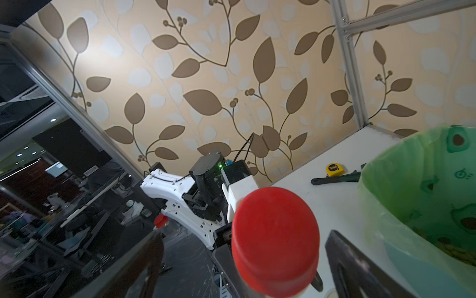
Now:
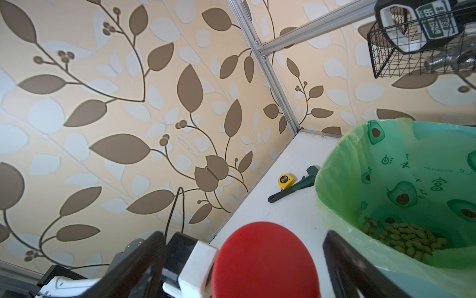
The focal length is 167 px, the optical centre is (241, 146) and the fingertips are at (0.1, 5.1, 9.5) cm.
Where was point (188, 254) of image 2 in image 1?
[241, 178]
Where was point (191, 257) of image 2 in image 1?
[242, 180]
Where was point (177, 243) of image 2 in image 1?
[239, 166]
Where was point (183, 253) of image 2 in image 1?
[239, 175]
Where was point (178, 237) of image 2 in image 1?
[241, 163]
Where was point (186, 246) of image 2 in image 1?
[243, 172]
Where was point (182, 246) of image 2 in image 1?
[240, 170]
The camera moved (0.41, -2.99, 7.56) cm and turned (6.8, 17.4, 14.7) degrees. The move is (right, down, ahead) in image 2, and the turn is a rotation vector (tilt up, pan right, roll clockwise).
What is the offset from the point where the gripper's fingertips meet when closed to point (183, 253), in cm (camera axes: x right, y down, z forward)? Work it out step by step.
In image 1: (239, 175)
Lens distortion: small, but non-square pixels can throw off triangulation
Depth ≈ 14.8 cm
Right of the camera ≈ -5.2 cm
Down from the camera ≈ 8.9 cm
From the fingertips = (right, down, depth) - fingertips = (-5.2, 8.9, 14.8) - (0.1, 5.1, 9.5) = (-5.3, 3.8, 5.3) cm
Would the fingertips close on that exact spot? no
